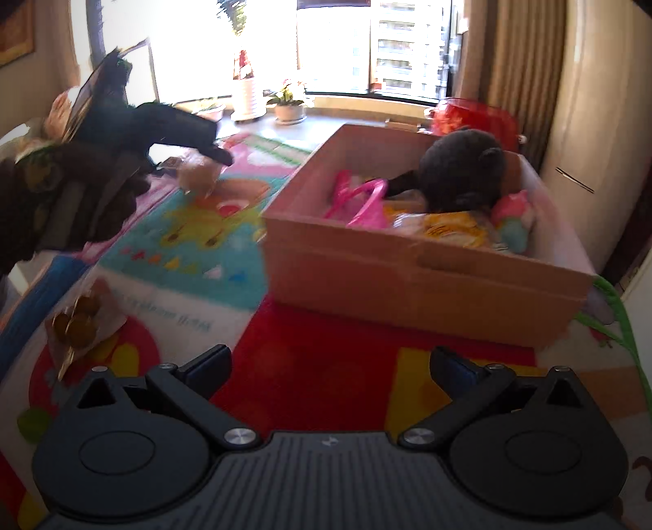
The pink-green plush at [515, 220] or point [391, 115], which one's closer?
The pink-green plush at [515, 220] is in front.
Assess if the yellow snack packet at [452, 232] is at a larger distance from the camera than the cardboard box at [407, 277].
yes
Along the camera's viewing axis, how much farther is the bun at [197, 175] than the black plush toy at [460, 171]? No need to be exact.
8 cm more distance.
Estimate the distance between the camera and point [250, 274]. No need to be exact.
Point [250, 274] sits about 22 cm away.
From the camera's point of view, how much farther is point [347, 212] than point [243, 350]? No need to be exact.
9 cm behind.
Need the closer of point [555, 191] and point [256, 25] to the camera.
I'd say point [555, 191].
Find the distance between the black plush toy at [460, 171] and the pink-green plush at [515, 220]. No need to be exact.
Somewhere around 6 cm.
